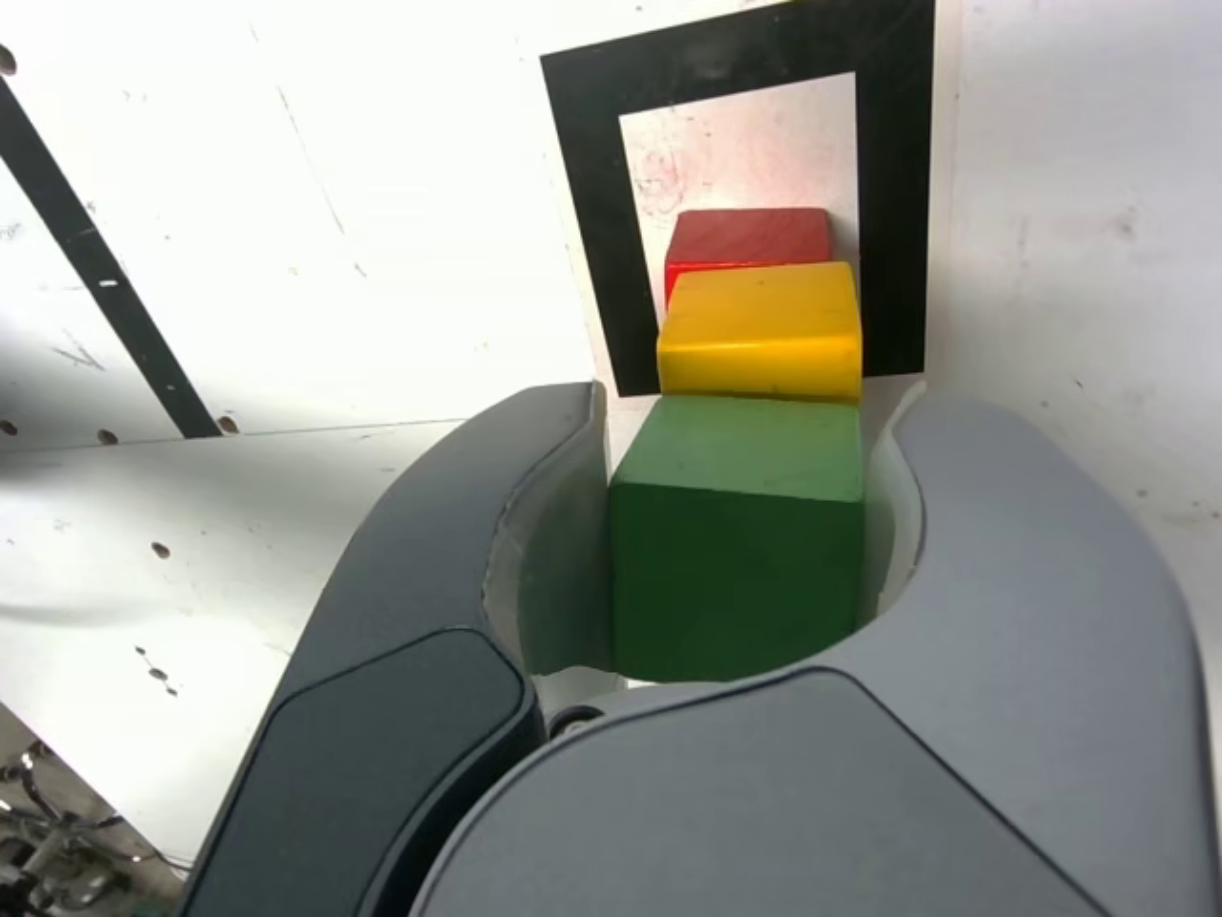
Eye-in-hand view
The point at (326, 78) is 0 centimeters above the table.
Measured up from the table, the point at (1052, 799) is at 18 centimeters.
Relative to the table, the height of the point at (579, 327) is 0 centimeters.
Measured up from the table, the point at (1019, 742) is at 18 centimeters.
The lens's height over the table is 21 centimeters.
